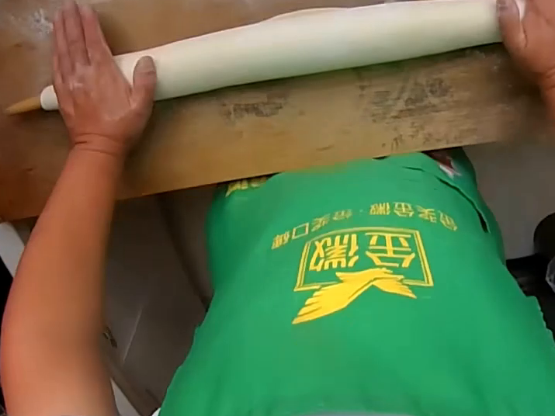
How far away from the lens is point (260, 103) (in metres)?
0.530

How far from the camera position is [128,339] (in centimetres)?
108.0

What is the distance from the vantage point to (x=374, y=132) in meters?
0.537

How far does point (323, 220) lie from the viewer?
0.390 m

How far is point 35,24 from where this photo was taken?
486mm

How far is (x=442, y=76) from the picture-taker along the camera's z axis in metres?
0.494

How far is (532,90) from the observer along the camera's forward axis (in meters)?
0.482

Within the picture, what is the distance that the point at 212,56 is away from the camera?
1.506 ft

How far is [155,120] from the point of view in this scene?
54.5 cm

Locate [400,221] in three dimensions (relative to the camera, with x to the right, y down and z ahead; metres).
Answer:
(0.094, 0.010, 0.357)
